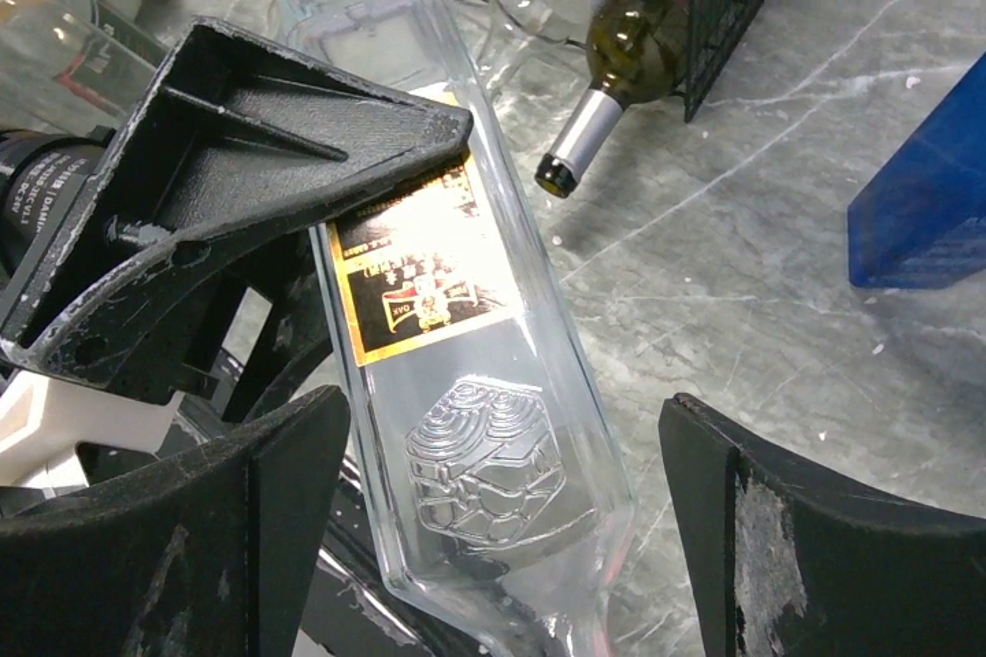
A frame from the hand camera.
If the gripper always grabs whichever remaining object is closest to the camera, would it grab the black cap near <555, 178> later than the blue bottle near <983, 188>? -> yes
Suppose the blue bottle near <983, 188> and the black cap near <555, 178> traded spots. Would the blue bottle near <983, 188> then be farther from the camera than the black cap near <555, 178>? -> yes
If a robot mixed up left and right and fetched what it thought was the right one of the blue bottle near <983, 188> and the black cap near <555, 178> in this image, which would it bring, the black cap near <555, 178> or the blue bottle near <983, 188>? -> the black cap
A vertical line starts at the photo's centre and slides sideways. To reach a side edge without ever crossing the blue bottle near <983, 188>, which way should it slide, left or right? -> left
